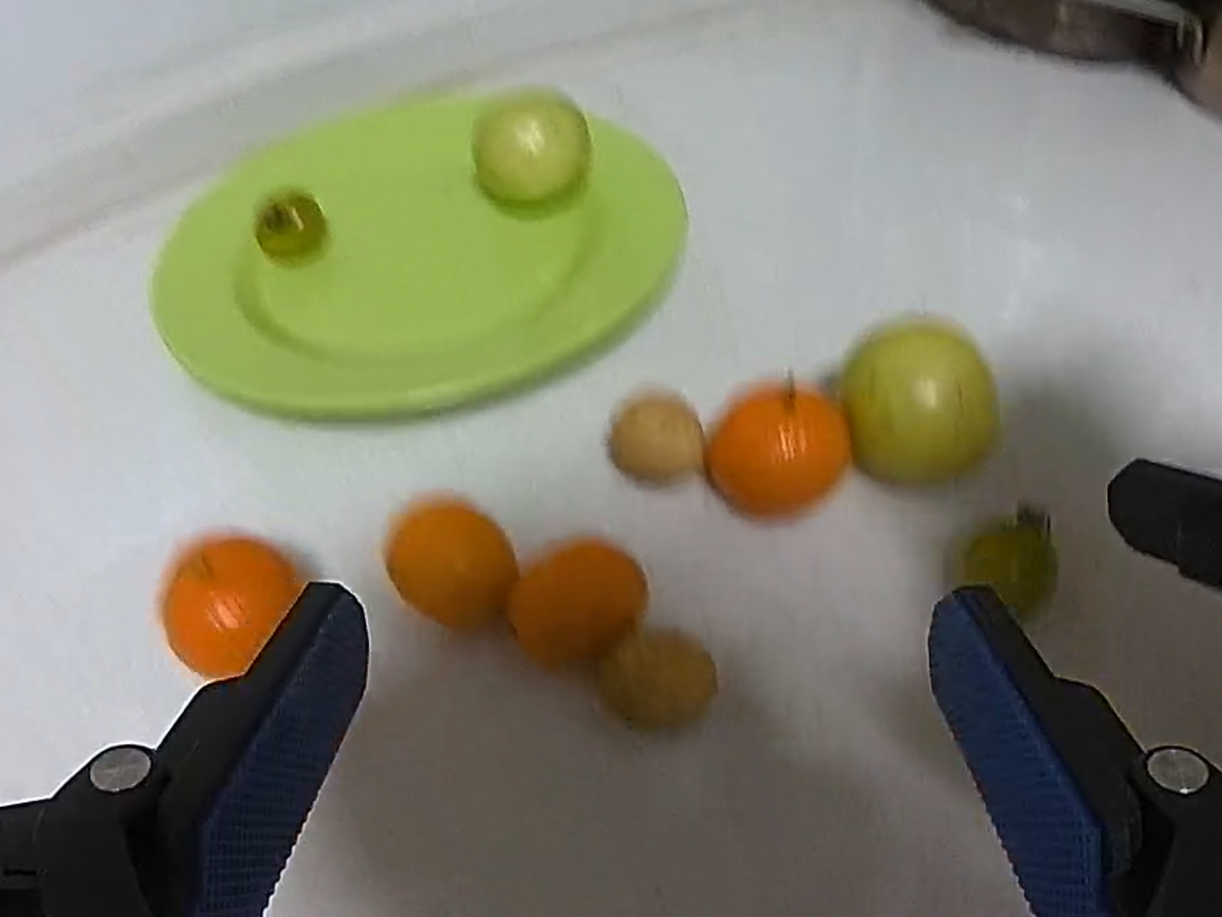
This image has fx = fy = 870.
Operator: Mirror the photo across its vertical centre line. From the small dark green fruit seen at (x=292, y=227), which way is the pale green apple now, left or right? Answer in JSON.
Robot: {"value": "left"}
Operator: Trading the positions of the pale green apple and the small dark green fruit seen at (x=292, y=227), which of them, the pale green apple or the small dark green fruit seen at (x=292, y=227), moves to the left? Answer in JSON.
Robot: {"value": "the pale green apple"}
